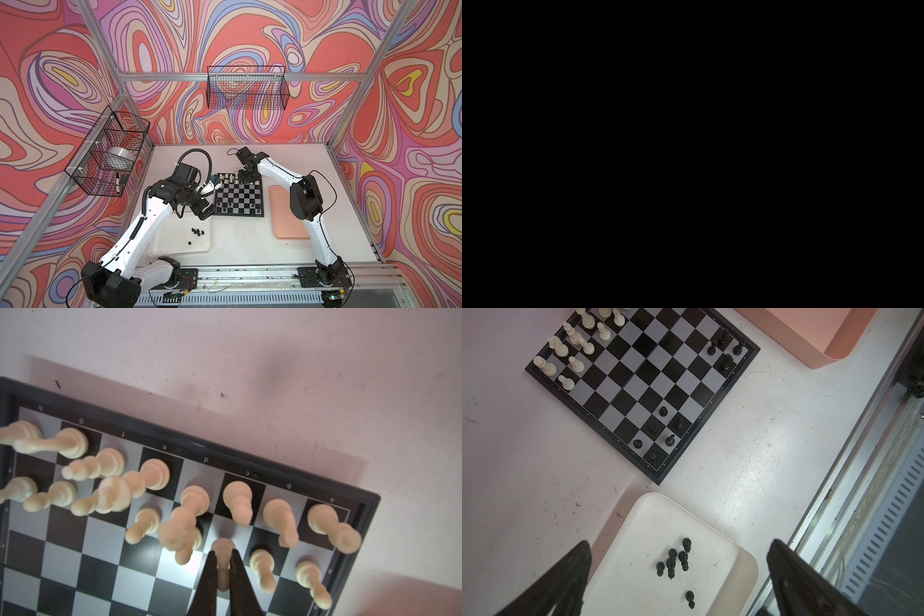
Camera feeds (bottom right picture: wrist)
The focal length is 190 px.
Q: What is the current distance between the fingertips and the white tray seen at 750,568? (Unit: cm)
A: 21.9
